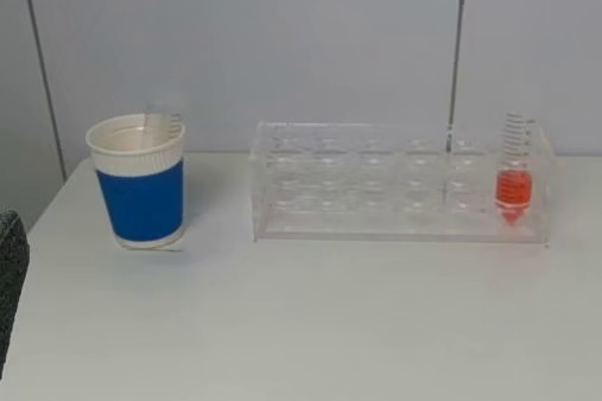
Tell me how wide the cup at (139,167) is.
roughly 0.065 m
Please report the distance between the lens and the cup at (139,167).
roughly 0.585 m
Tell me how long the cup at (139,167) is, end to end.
roughly 0.111 m
